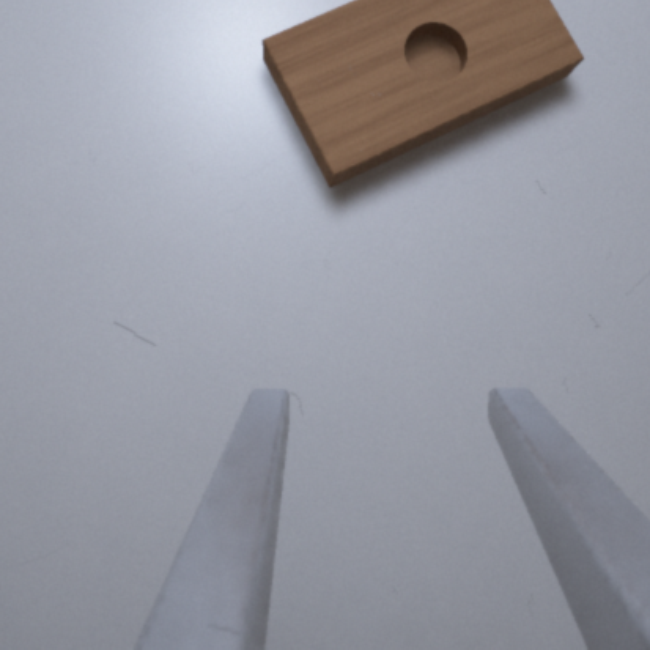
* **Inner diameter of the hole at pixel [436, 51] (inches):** 0.9
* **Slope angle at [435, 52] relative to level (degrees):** 0
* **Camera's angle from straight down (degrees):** 7
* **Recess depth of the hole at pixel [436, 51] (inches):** 0.3
